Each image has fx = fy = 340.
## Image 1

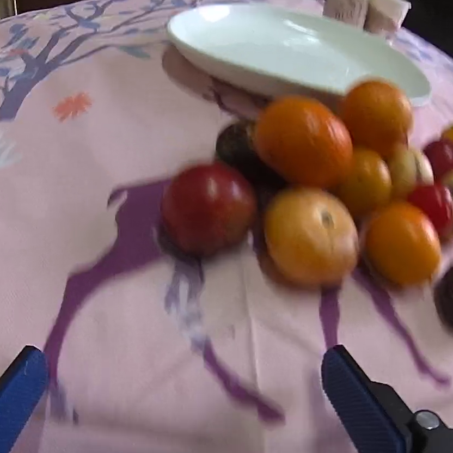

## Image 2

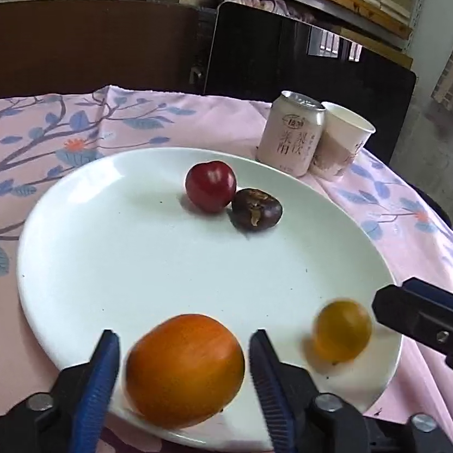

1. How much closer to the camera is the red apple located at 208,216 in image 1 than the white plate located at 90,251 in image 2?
0.084 m
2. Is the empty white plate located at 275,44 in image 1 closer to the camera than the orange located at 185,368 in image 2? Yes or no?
no
